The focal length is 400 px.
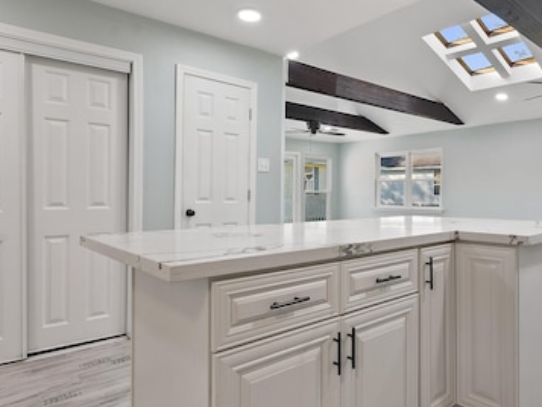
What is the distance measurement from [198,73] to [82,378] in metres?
2.18

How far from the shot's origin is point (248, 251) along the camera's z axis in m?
1.16

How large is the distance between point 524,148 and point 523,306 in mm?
5641

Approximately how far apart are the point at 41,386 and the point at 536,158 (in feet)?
21.8

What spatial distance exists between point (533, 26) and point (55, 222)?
387cm

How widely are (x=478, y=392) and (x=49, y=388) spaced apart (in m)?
2.19

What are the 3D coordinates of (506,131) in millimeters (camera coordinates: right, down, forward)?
(4005, -1230, 6231)

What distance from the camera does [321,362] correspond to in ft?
4.15

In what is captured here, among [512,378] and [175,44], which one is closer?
[512,378]

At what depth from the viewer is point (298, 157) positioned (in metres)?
8.99

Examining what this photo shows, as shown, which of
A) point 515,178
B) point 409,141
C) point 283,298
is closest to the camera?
point 283,298

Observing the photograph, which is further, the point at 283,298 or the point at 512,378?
the point at 512,378

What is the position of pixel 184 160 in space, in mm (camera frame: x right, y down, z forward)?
(-619, -336, 3251)

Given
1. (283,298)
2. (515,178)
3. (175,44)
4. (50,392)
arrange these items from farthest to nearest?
(515,178) → (175,44) → (50,392) → (283,298)

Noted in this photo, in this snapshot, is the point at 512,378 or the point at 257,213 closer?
the point at 512,378

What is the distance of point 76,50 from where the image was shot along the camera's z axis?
2849mm

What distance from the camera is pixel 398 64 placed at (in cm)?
520

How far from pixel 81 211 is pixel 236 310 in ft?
7.19

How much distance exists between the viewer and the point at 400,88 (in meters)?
5.82

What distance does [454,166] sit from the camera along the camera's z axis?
7094 millimetres

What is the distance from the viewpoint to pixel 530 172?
233 inches

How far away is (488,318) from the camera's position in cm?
157

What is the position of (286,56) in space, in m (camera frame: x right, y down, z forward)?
(0.17, -1.36, 3.76)
